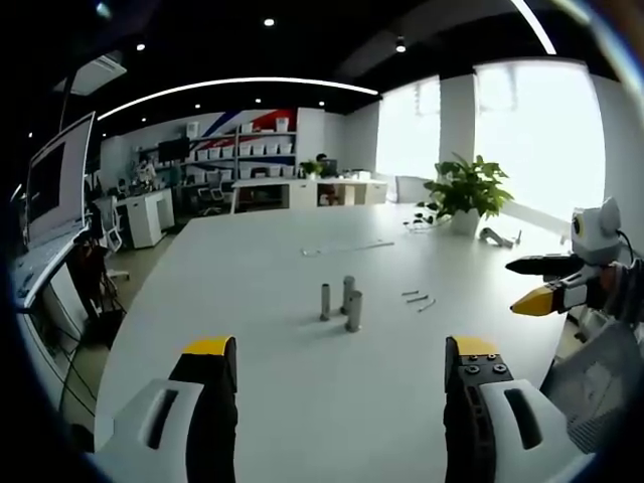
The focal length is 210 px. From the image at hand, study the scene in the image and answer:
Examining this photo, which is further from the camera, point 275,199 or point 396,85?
point 275,199

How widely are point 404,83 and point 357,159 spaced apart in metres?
2.382

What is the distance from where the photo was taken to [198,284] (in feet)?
1.296

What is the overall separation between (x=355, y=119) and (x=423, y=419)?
6005 millimetres

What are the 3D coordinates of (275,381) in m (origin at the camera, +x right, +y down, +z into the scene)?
(-0.074, 0.165, 0.215)

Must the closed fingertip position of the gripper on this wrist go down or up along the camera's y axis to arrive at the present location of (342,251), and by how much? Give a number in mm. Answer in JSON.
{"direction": "up", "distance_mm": 45}

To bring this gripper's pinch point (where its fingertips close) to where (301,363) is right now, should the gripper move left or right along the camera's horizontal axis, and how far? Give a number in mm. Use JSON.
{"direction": "left", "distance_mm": 48}

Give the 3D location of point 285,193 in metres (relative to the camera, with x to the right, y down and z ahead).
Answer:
(-0.790, -0.829, 3.222)

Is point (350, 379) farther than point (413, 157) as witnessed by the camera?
No

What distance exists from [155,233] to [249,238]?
10.152ft

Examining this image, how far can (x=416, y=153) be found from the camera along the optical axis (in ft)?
10.978

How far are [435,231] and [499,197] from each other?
0.367m

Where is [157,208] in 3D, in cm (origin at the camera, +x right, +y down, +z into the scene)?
(-297.0, -62.8, 259.7)

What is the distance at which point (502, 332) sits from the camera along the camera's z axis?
27.6 centimetres

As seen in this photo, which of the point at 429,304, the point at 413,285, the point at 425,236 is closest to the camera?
the point at 429,304

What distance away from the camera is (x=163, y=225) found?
2.805 m

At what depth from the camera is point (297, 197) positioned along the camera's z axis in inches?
116.80

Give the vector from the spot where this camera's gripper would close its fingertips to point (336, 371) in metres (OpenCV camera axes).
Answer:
(-0.002, 0.100, 0.122)

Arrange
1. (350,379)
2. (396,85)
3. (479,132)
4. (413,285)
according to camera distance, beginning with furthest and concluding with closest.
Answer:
(396,85)
(479,132)
(413,285)
(350,379)

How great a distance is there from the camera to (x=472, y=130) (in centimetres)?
208.2

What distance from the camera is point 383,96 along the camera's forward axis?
3.830 meters

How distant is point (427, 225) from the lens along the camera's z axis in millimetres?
928

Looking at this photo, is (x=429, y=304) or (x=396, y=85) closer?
(x=429, y=304)

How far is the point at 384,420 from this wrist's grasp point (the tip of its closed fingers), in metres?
0.149

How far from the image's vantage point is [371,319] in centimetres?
33.9

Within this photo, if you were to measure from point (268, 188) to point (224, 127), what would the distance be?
2.185 metres

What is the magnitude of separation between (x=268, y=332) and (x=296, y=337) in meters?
0.045
